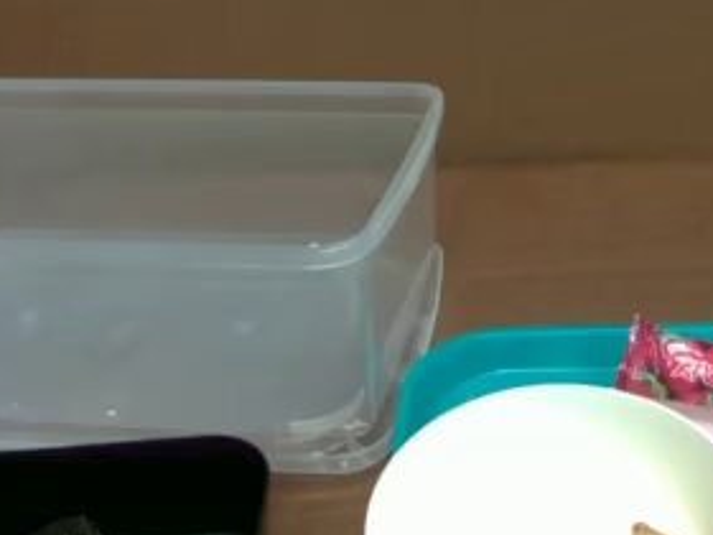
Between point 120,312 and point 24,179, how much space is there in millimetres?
231

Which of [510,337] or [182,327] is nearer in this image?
[182,327]

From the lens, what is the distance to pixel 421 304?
43.3 cm

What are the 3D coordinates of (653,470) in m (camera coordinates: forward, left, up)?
(0.277, -0.104, -0.071)

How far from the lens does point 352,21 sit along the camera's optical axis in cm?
57.1

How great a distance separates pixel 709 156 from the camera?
58.5 cm

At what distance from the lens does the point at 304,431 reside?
0.355 m

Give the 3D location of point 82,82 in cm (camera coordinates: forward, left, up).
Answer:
(49.5, 14.9, 10.3)

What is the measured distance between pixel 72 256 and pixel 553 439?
0.614 feet

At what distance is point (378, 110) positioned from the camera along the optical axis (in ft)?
1.439

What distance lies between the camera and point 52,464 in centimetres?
32.0

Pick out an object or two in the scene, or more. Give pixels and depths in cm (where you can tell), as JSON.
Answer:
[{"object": "clear plastic tub", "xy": [77, 245]}, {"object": "red wrapper", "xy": [711, 365], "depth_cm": 29.4}]

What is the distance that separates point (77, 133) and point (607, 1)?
0.341 m

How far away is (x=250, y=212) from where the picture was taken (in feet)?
1.652

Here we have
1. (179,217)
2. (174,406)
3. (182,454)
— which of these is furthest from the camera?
(179,217)

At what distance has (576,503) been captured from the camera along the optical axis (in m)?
0.295

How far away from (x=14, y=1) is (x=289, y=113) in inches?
9.91
